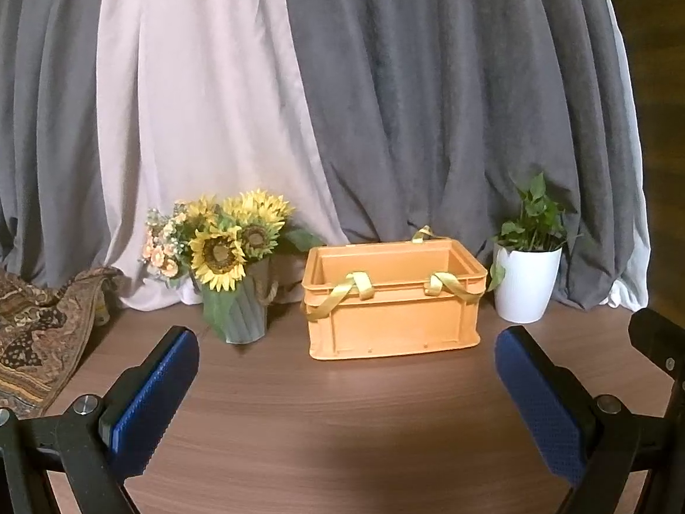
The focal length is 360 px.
Do you think the sunflower vase at x=233, y=272 or the wooden table at x=338, y=443 is closer to the camera?
Options: the sunflower vase | the wooden table
the wooden table

Quick check: width of the orange crate at x=394, y=303?
Options: 474 millimetres | 785 millimetres | 172 millimetres | 286 millimetres
286 millimetres

Based on this photo, what's the distance between the wooden table at x=338, y=443 and the sunflower vase at x=233, y=272?
Options: 284 millimetres | 571 millimetres
284 millimetres

